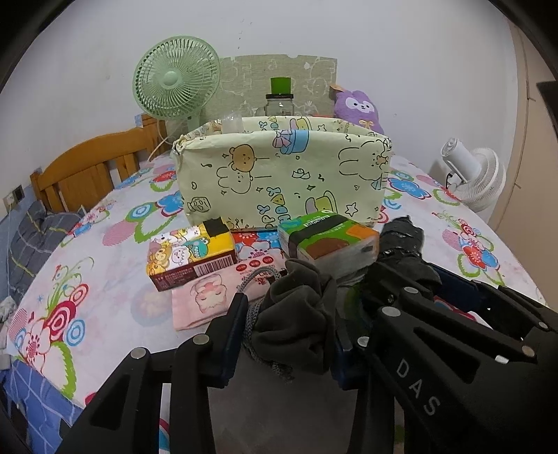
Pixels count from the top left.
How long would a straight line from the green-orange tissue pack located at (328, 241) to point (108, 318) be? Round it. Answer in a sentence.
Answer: That's roughly 7 inches.
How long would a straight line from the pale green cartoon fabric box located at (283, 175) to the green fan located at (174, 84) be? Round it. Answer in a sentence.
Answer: That's roughly 15 inches.
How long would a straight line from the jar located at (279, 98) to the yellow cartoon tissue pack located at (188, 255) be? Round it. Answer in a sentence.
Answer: That's roughly 18 inches.
